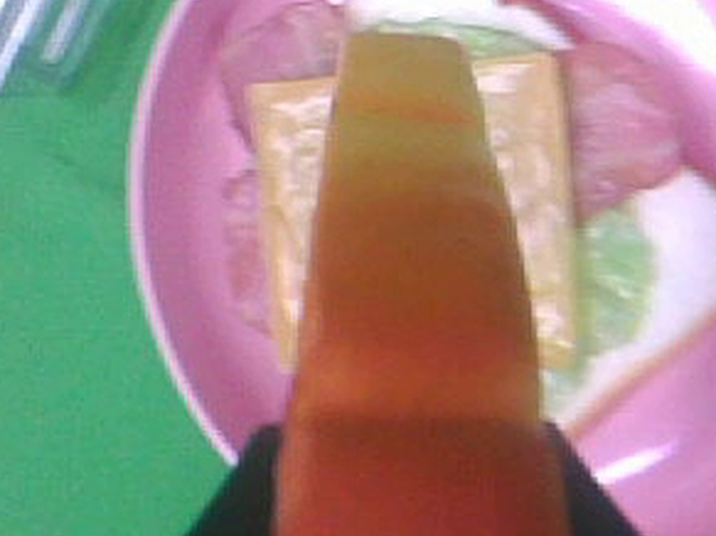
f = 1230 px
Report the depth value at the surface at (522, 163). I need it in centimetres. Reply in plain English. The range from the camera to the surface at (522, 163) is 31.9 cm.
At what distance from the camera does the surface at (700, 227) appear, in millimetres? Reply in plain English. In this image, the depth of the surface at (700, 227) is roughly 309 mm.
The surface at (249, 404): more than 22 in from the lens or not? no
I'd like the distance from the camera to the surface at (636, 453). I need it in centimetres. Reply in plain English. In camera coordinates, the surface at (636, 453) has a depth of 33.3 cm.
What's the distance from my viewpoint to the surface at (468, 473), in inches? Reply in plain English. The depth of the surface at (468, 473) is 3.3 in.
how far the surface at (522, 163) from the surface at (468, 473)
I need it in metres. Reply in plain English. The estimated distance from the surface at (468, 473) to the surface at (522, 163) is 0.241 m.
